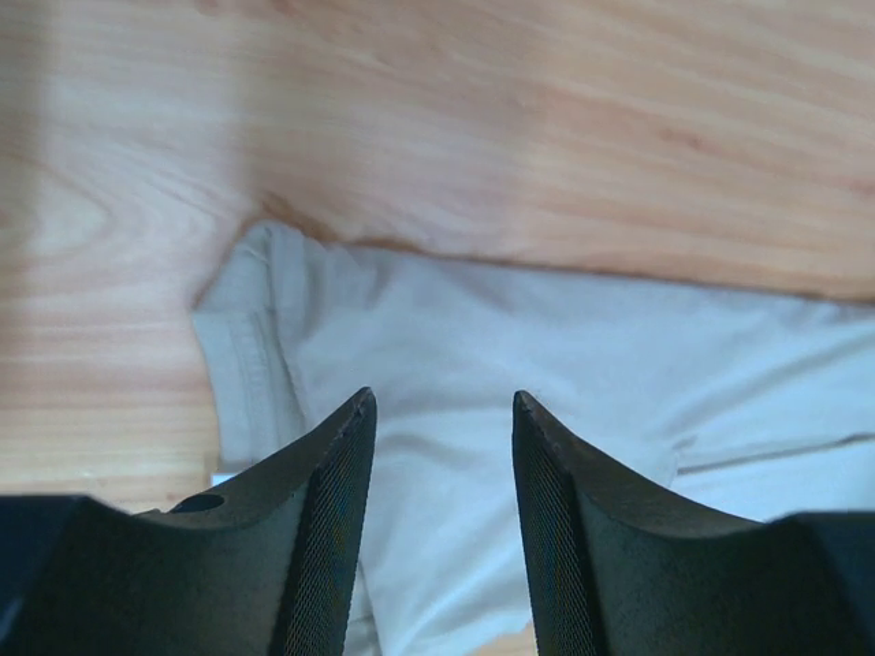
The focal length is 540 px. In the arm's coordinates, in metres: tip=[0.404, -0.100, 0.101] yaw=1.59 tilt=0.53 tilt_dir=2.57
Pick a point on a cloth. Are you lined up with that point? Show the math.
Cloth: at (676, 376)
Where the gripper would land: (379, 297)
Offset right in the picture ~ 0.164 m
Offset up in the picture ~ -0.063 m
Picture right, in the arm's axes = (cos(yaw), sin(yaw)) = (cos(1.59), sin(1.59)) = (-0.019, 1.000)
Picture up, in the arm's axes = (-sin(yaw), cos(yaw)) = (-1.000, -0.019)
Move = offset right * picture right + offset up * picture up = 0.164 * (-0.019, 1.000) + (-0.063) * (-1.000, -0.019) = (0.060, 0.165) m
Goal = tip + move = (0.404, -0.100) + (0.060, 0.165) = (0.464, 0.065) m
Length of the move = sqrt(0.060**2 + 0.165**2) = 0.176 m
Lined up (within 0.02 m)? 0.176 >= 0.02, so no
